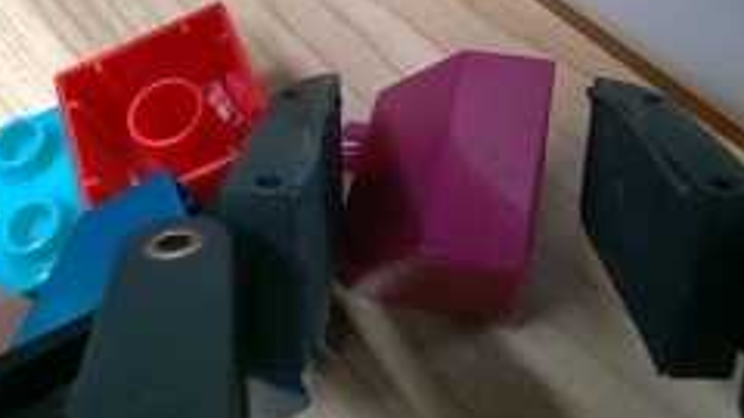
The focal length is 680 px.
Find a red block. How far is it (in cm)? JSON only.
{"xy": [162, 100], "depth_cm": 11.3}
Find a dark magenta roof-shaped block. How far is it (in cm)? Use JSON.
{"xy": [429, 267], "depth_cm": 8.1}
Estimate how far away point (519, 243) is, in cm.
7.8
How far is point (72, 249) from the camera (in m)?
0.079
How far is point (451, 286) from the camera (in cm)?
8.4
